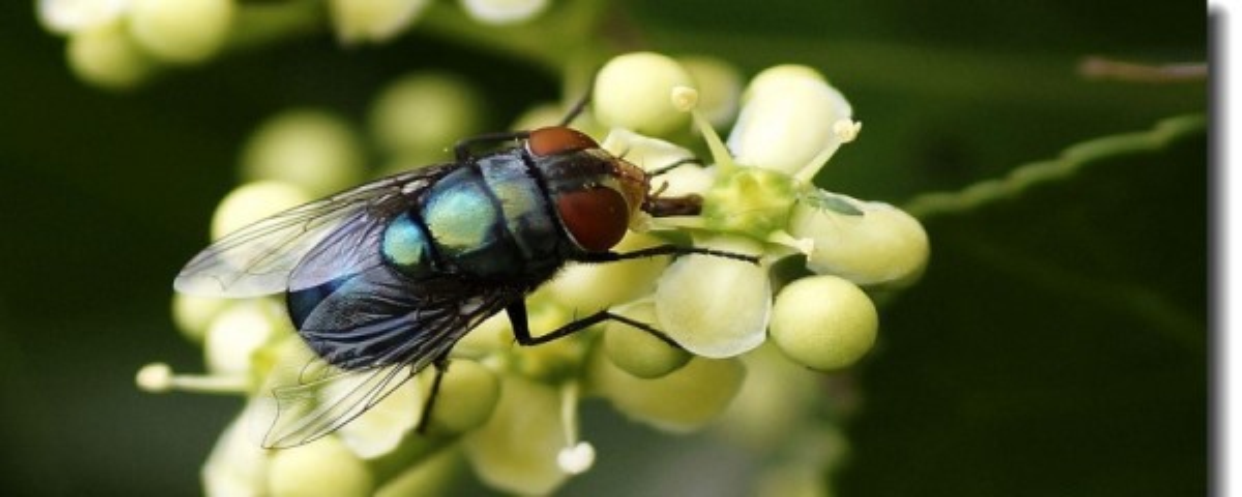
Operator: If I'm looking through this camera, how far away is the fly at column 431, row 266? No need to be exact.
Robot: 7cm
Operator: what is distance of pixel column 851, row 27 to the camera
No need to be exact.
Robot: 9cm
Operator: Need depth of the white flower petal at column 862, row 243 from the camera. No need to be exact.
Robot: 7cm
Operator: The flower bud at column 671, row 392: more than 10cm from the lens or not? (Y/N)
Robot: N
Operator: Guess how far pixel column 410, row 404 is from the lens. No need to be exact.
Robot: 7cm
